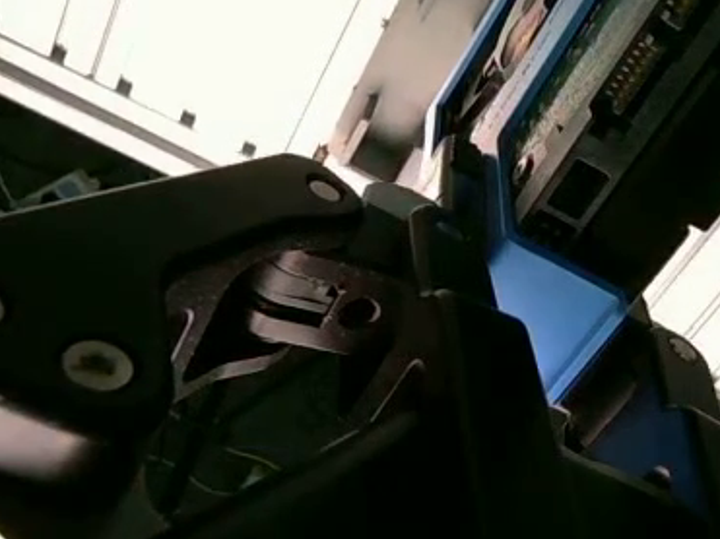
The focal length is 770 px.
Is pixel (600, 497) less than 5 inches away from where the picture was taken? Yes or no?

yes

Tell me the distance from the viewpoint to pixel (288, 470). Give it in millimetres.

77 millimetres.

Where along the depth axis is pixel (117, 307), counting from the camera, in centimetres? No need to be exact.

Maybe 8 centimetres.

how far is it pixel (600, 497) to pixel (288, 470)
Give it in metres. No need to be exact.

~0.04 metres

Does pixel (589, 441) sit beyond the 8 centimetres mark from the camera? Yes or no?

yes

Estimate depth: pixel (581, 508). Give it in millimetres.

I'd estimate 82 millimetres.

